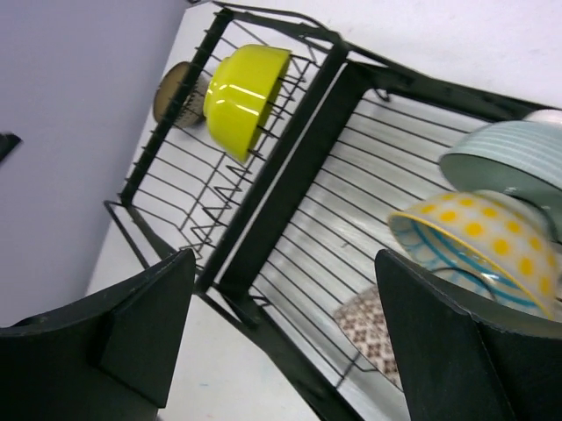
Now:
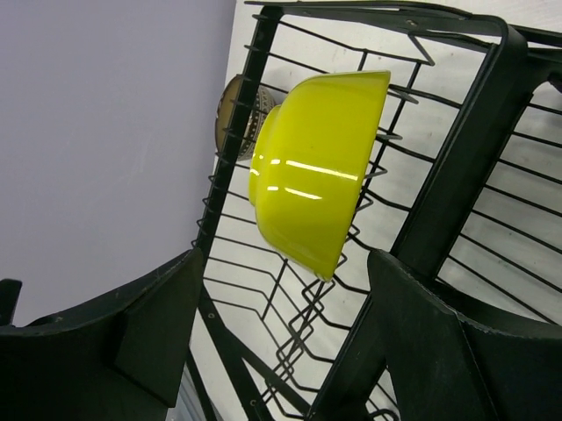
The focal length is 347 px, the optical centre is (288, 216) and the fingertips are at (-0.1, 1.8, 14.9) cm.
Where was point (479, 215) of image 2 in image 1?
[335, 158]
